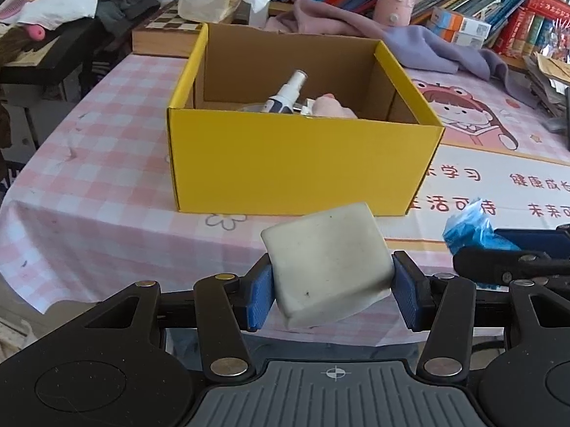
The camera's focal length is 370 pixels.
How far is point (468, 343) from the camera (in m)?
0.067
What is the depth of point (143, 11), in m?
0.660
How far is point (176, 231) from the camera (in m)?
0.313
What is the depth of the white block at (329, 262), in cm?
14.9
